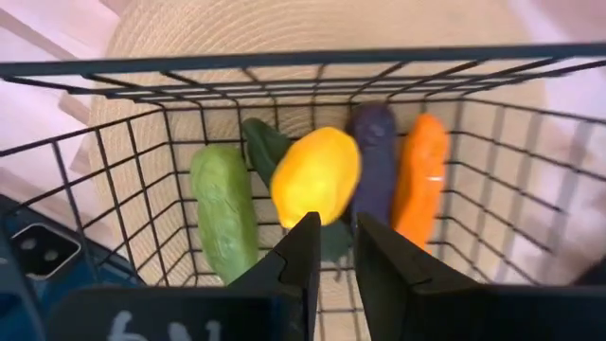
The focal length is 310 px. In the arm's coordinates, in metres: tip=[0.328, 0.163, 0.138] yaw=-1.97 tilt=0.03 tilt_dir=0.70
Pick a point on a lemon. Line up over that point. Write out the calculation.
Lemon: at (316, 177)
Where the gripper would land: (328, 156)
Error right in the image ~ -0.007 m
Error up in the image ~ -0.012 m
Image right, in the arm's axes = (cos(yaw), sin(yaw)) = (cos(-1.97), sin(-1.97)) = (-0.389, -0.921)
Image up, in the arm's axes = (-sin(yaw), cos(yaw)) = (0.921, -0.389)
Move = error right * image right + error up * image up = -0.007 * (-0.389, -0.921) + (-0.012) * (0.921, -0.389) = (-0.008, 0.011) m
Goal = tip + move = (0.328, 0.163) + (-0.008, 0.011) = (0.320, 0.174) m
Distance to move = sqrt((-0.008)**2 + 0.011**2) = 0.014 m
Lined up already (within 0.02 m)? 0.014 < 0.02, so yes
